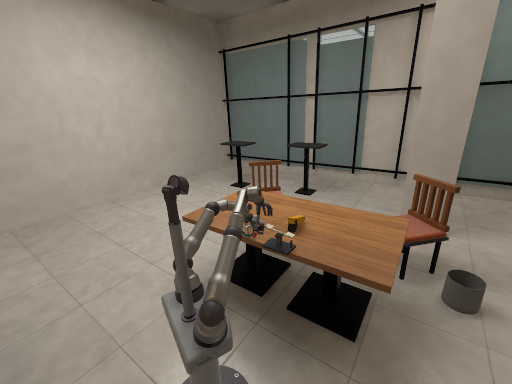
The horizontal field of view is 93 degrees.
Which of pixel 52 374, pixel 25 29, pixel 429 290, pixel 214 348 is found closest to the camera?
pixel 214 348

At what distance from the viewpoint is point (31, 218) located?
4.276 metres

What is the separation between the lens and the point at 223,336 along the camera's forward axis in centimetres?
111.8

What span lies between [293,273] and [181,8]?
6.576 m

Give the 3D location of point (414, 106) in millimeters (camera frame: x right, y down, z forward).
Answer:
(3153, -1701, 4843)

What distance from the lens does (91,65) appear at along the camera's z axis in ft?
15.185

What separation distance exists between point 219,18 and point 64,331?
749.1 centimetres

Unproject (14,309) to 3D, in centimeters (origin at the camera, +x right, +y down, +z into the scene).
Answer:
(-241.1, 117.3, 243.1)

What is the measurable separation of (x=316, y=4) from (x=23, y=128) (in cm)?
613.3

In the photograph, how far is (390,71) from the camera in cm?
490.5

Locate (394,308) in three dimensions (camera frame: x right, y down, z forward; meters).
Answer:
(1.282, 1.078, 2.253)

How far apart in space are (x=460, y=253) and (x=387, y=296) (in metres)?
1.404

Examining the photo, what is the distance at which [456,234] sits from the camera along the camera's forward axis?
3433 millimetres

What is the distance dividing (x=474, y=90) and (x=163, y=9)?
6.183m

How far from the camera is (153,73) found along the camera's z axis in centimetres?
562.8

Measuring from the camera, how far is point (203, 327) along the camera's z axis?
1.041m

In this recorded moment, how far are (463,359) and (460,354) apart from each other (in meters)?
0.039

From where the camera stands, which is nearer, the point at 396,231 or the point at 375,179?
the point at 396,231

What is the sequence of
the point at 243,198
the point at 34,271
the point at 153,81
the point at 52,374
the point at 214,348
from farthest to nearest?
1. the point at 153,81
2. the point at 34,271
3. the point at 52,374
4. the point at 243,198
5. the point at 214,348

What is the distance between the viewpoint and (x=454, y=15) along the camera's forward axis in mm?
2715

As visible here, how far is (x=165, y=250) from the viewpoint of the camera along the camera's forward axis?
3.345m

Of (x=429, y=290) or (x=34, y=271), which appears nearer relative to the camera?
(x=429, y=290)

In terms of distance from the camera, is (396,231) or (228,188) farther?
(228,188)
